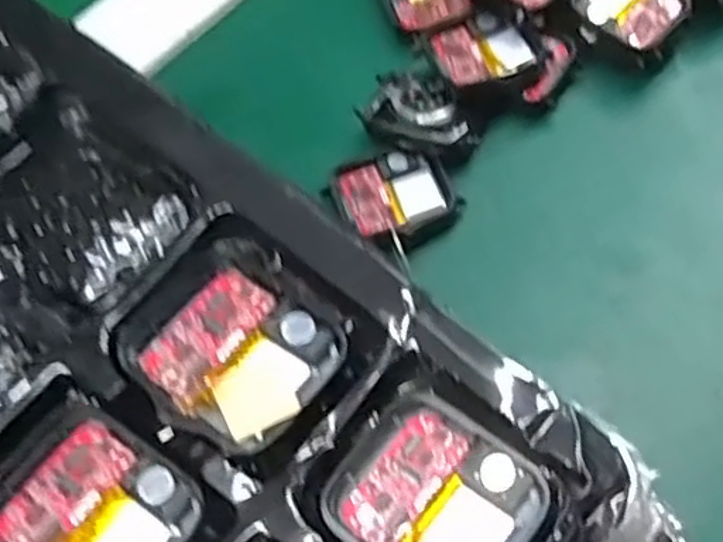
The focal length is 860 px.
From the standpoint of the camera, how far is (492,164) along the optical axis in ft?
1.120

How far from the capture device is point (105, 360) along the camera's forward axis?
0.204m

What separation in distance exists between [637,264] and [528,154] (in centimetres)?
6.3

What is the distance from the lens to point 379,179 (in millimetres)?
336

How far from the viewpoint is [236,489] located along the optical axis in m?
0.187

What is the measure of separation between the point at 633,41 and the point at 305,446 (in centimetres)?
22.8

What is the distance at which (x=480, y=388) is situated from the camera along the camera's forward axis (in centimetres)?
18.6

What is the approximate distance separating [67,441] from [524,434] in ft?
0.330

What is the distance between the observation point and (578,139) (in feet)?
1.107

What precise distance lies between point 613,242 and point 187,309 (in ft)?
0.583

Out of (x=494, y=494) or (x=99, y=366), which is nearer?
(x=494, y=494)

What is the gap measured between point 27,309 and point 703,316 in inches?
8.56

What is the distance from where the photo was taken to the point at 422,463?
0.188m

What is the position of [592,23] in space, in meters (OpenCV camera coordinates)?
(0.092, -0.099, 0.342)

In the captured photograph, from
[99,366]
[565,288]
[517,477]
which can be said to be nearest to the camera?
[517,477]

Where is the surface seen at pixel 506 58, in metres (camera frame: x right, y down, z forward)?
(0.057, -0.082, 0.337)

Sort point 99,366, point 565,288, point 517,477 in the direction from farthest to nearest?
point 565,288 > point 99,366 > point 517,477

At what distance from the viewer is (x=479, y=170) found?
1.120 feet

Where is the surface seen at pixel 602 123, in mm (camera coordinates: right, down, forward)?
(96, -59, 336)

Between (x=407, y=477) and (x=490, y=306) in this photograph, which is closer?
(x=407, y=477)

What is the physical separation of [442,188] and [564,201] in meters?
0.048

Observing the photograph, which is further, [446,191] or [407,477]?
[446,191]

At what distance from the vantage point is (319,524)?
182 millimetres
